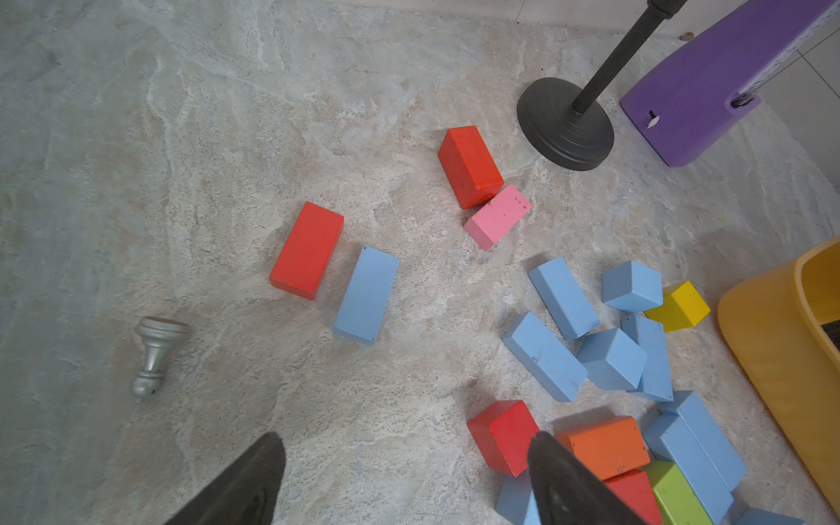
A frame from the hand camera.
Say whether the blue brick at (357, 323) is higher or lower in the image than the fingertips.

higher

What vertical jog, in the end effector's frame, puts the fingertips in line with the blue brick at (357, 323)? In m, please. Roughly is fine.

0.02 m down

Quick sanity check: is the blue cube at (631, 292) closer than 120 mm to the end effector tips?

no

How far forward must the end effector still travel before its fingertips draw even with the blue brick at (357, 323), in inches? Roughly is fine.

about 4 in

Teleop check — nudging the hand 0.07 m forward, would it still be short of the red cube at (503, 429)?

no

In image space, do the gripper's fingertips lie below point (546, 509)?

no

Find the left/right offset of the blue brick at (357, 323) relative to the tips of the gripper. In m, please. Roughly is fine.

0.03 m to the left

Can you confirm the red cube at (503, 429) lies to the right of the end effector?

yes

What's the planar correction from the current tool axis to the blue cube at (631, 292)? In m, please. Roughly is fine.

0.18 m to the right, then 0.03 m down

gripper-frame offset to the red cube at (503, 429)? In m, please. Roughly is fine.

0.05 m to the right, then 0.06 m down, then 0.05 m forward

